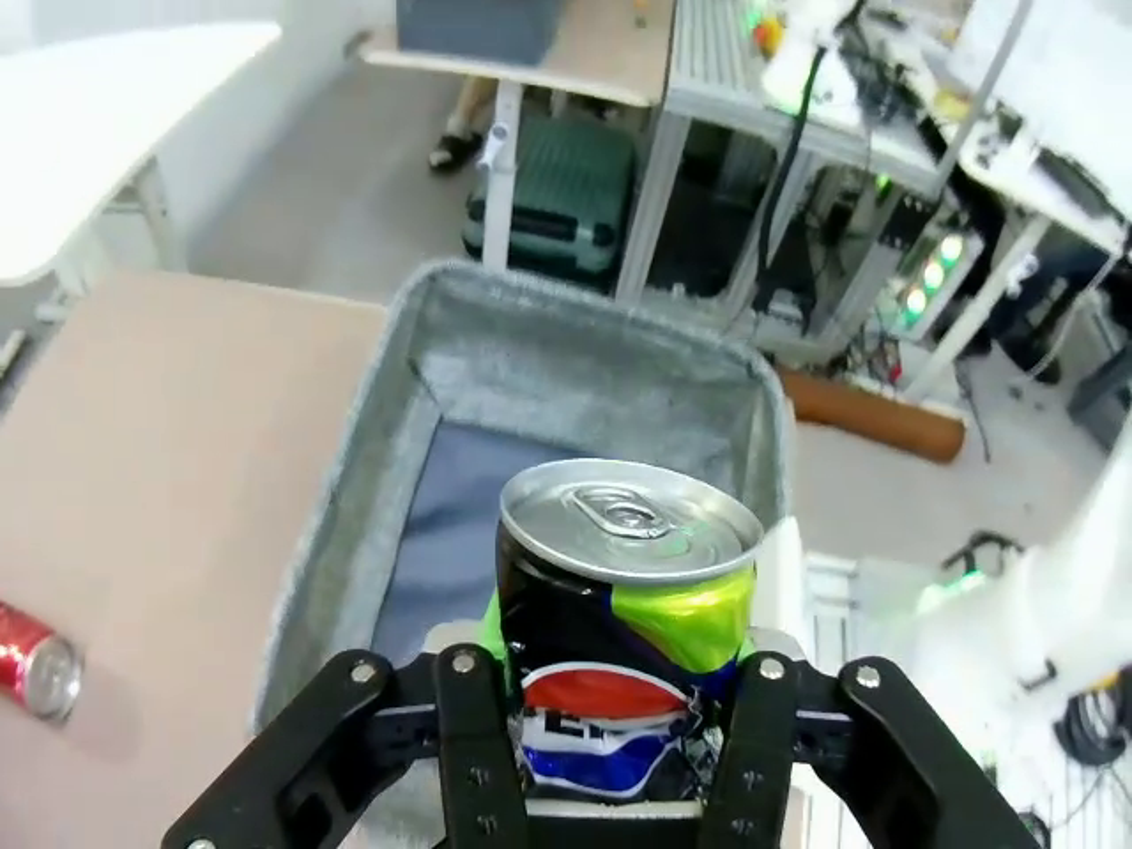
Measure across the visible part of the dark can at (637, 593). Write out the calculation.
Actual size ~ 4.6 cm
Edge pixels: (498, 578), (749, 606)
Apparent size = sqrt((749 - 498)**2 + (606 - 578)**2) = 253 px
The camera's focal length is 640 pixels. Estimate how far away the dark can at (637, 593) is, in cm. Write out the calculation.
Distance from the camera = focal length * actual size / apparent size = 640 * 4.6 / 253 = 11.6 cm
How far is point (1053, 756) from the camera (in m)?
0.360
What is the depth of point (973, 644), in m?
0.380
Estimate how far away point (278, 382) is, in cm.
41.5
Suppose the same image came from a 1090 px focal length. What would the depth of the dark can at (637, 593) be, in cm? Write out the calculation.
Distance from the camera = focal length * actual size / apparent size = 1090 * 4.6 / 253 = 19.8 cm
